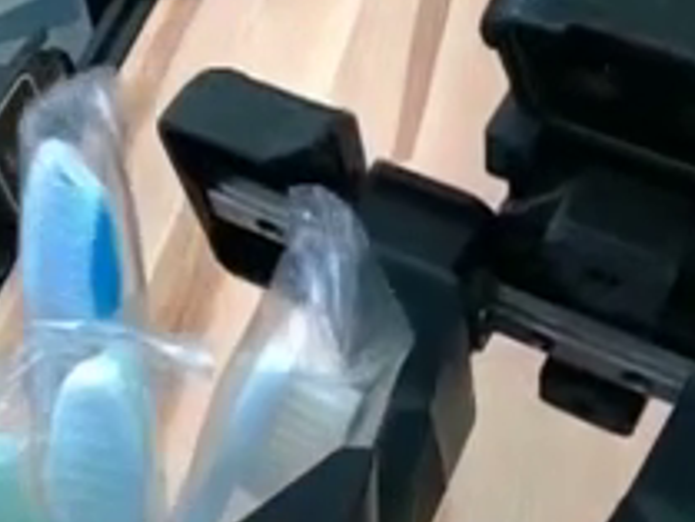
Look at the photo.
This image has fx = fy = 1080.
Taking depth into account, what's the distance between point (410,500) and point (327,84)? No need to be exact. 13 in
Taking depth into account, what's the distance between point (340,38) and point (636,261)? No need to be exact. 14 in
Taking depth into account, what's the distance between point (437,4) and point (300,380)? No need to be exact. 16 in
